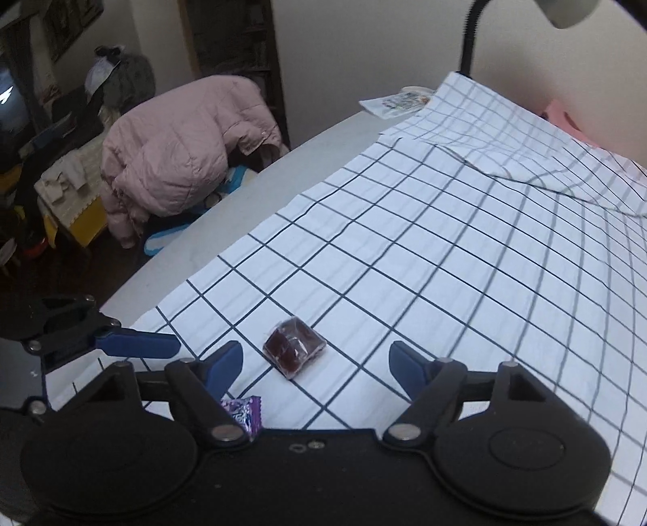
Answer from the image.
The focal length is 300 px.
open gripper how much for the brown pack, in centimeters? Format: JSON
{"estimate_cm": 3.5}

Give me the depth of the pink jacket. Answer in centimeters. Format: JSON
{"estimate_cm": 65.7}

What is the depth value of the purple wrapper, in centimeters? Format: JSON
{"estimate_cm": 18.0}

